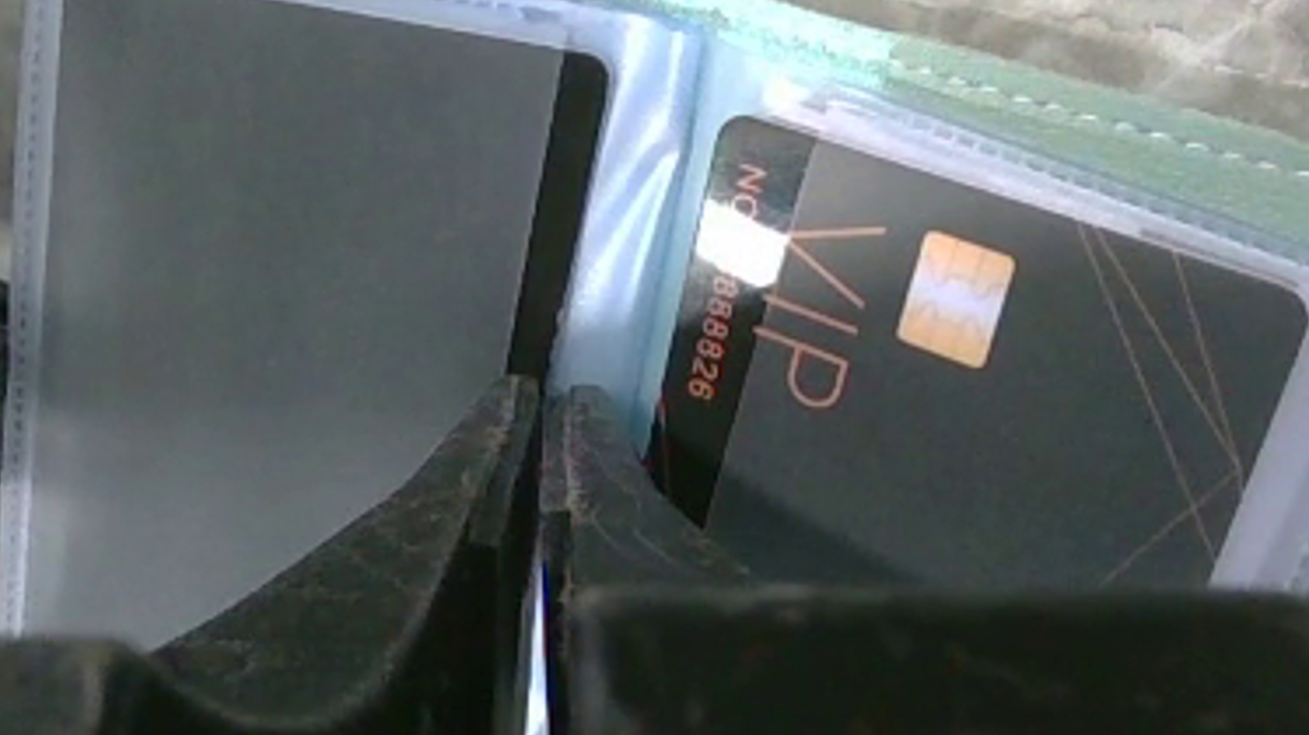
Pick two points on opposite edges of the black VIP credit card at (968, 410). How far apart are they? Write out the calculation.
True size: about 5.3 cm
Endpoints: (678, 322), (1240, 493)
Size in the image = sqrt((1240 - 678)^2 + (493 - 322)^2) = 587 px
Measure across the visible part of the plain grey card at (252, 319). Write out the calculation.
True size: about 4.9 cm
Endpoints: (42, 280), (503, 367)
Size in the image = sqrt((503 - 42)^2 + (367 - 280)^2) = 469 px
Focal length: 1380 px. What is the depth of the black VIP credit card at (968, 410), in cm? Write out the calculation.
Distance = focal length * true size / size in the image = 1380 * 5.3 / 587 = 12.5 cm
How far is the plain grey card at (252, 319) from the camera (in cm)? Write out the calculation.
Distance = focal length * true size / size in the image = 1380 * 4.9 / 469 = 14.4 cm
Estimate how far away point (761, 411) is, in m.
0.134
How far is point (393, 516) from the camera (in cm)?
10.4
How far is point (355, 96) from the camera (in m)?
0.137
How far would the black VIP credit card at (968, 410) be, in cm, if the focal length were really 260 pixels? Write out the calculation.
Distance = focal length * true size / size in the image = 260 * 5.3 / 587 = 2.3 cm
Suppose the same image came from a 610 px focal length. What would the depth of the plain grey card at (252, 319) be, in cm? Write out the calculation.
Distance = focal length * true size / size in the image = 610 * 4.9 / 469 = 6.4 cm
